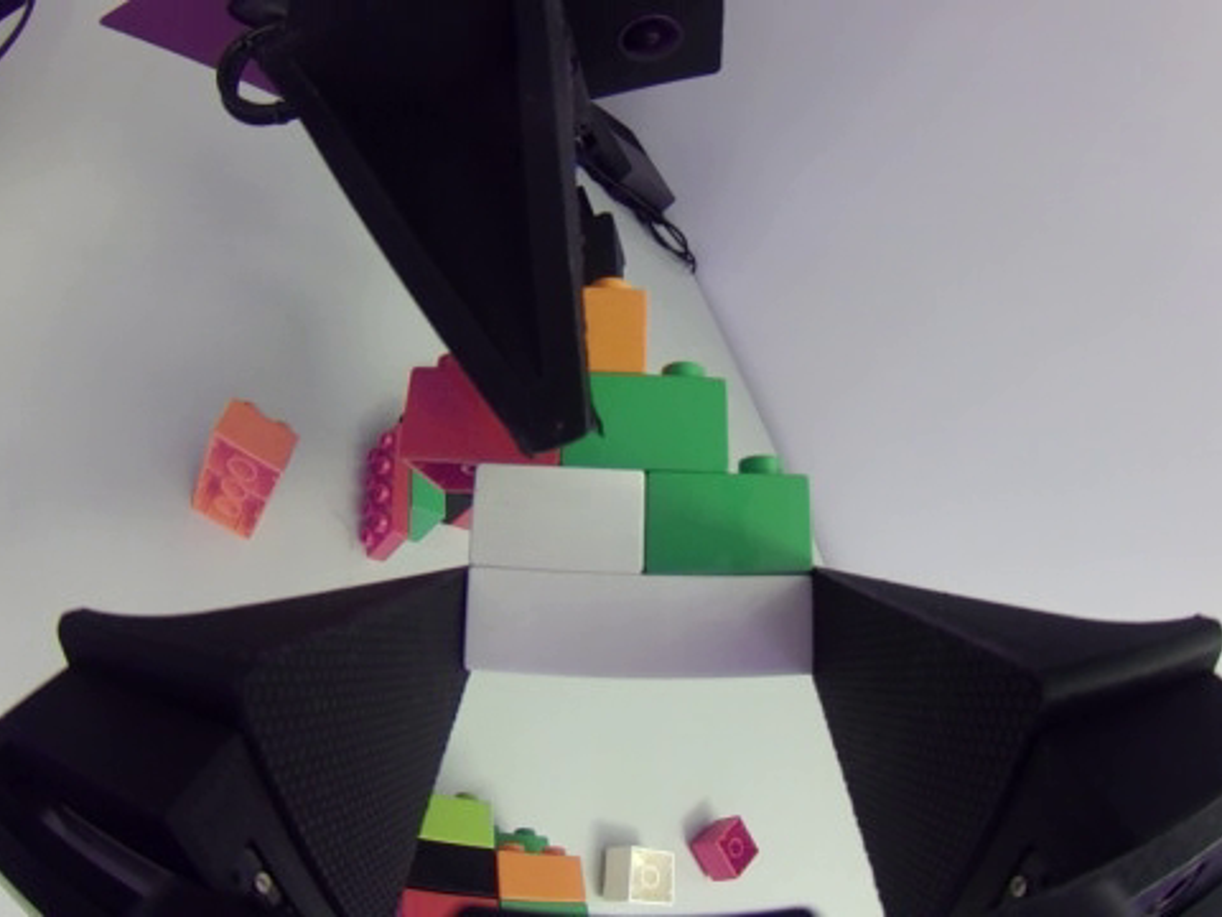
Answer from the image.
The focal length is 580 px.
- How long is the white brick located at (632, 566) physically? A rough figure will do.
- 3cm
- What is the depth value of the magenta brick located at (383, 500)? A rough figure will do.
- 25cm
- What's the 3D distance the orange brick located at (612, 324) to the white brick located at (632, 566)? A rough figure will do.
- 5cm
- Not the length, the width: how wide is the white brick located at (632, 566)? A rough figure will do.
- 2cm
